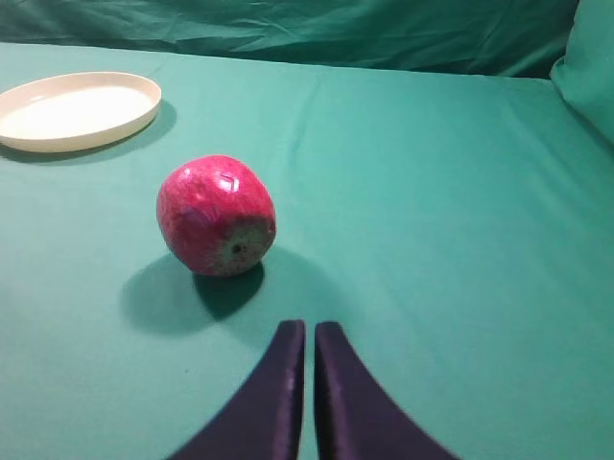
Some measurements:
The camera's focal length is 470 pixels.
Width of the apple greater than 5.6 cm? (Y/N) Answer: Y
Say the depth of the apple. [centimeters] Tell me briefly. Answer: About 28.5 cm from the camera.
